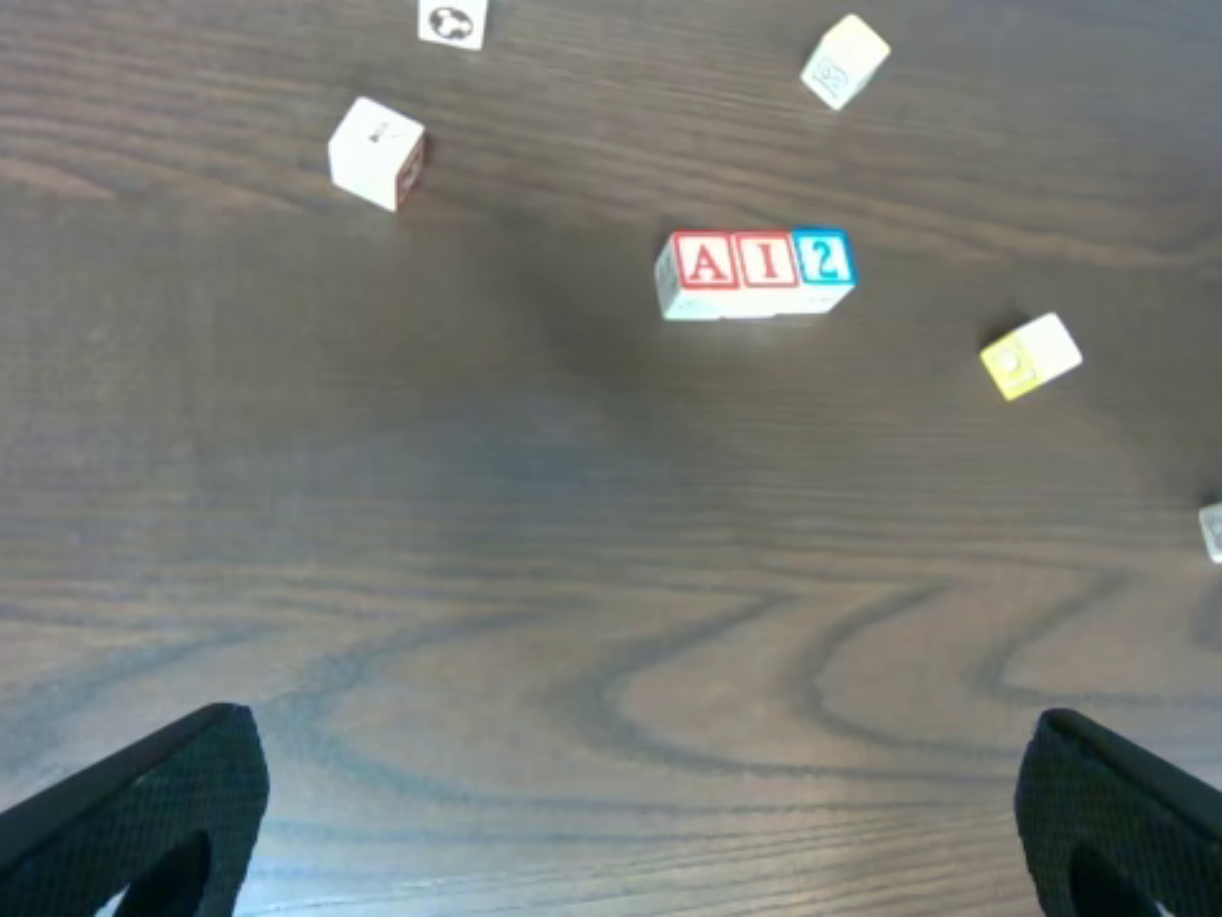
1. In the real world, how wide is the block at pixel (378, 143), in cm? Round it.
approximately 4 cm
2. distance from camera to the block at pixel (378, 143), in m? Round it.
approximately 0.35 m
